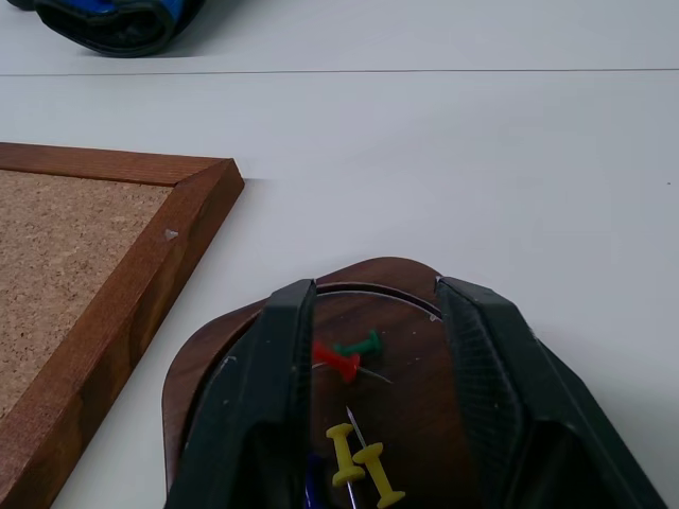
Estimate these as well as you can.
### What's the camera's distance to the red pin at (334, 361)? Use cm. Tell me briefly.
The distance from the camera to the red pin at (334, 361) is 12.0cm.

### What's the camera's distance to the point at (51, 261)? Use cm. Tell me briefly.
The distance from the camera to the point at (51, 261) is 16.9cm.

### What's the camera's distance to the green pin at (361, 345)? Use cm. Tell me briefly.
The distance from the camera to the green pin at (361, 345) is 12.4cm.

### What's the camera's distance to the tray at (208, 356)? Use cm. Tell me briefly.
The distance from the camera to the tray at (208, 356) is 12.5cm.

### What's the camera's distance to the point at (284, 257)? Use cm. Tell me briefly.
The distance from the camera to the point at (284, 257) is 16.3cm.

